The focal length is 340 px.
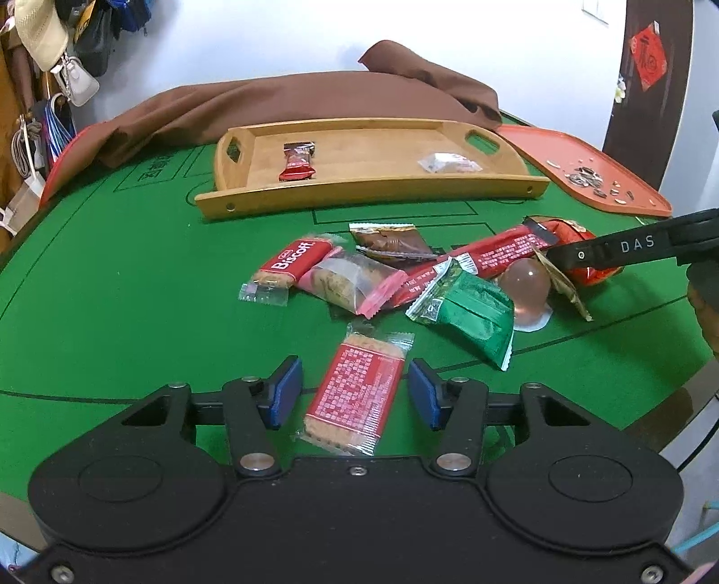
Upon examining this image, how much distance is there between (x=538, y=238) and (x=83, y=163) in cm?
59.5

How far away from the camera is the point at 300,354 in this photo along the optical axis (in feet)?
0.591

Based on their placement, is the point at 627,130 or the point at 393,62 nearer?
the point at 393,62

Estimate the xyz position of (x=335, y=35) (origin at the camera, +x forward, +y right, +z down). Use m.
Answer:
(0.813, -0.068, -0.752)

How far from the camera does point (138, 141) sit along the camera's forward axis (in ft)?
1.349

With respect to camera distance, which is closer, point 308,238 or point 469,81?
point 308,238

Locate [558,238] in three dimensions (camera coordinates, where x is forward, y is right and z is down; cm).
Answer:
(23.2, 16.0, -3.6)

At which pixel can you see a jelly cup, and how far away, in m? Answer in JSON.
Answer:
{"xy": [526, 283], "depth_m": 0.191}

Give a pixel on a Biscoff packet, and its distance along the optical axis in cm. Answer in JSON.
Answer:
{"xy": [288, 263], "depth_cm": 22.2}

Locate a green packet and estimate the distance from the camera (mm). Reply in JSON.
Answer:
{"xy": [472, 306], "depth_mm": 182}

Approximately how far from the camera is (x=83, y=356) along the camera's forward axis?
16.3cm

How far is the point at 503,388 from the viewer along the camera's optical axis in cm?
16.4

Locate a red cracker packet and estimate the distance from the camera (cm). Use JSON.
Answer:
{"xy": [357, 391], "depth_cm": 15.6}

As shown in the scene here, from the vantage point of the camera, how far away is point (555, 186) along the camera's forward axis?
39.6 cm

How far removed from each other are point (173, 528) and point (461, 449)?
5.9 centimetres

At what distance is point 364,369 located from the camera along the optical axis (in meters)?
0.167

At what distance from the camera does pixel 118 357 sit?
167mm

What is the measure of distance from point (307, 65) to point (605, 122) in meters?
1.320

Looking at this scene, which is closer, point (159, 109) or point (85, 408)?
point (85, 408)

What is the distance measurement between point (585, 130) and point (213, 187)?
4.972ft

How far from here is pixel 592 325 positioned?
19.8 cm
